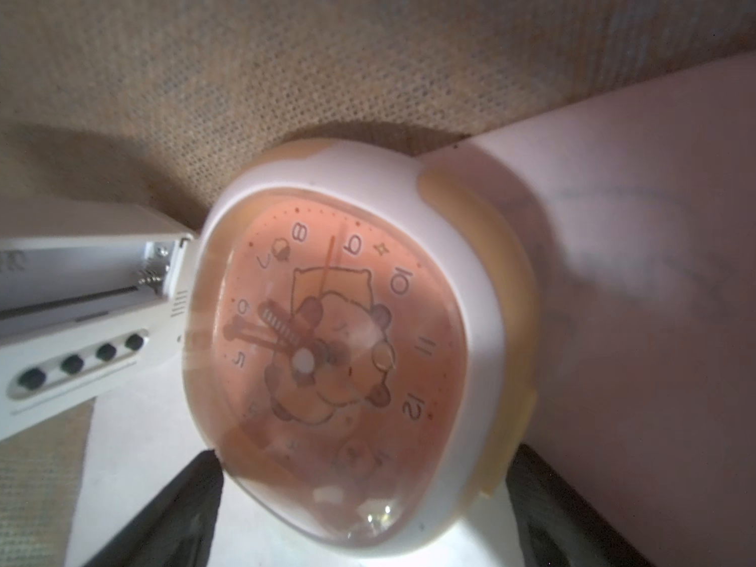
Are my fingertips within 1 inch of the alarm clock seen at (362, 331)? (yes/no)
no

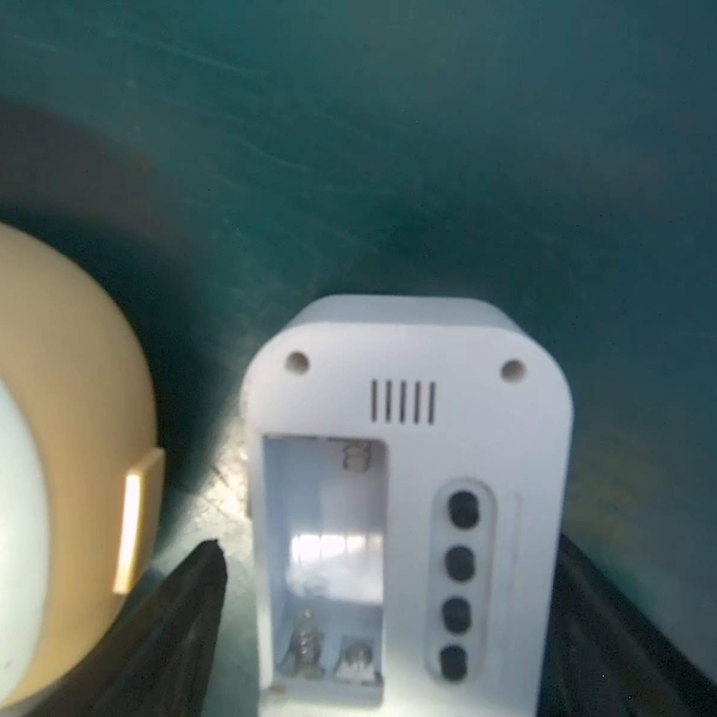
Are my fingertips within 3 inches of the white plastic alarm clock seen at (408, 407)? (yes/no)
yes

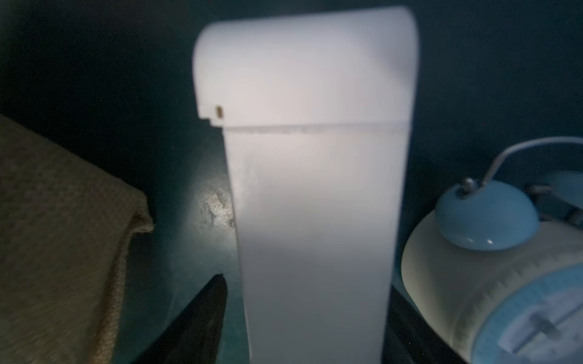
Are my fingertips within 6 inches of the alarm clock seen at (492, 262)? (yes/no)
yes

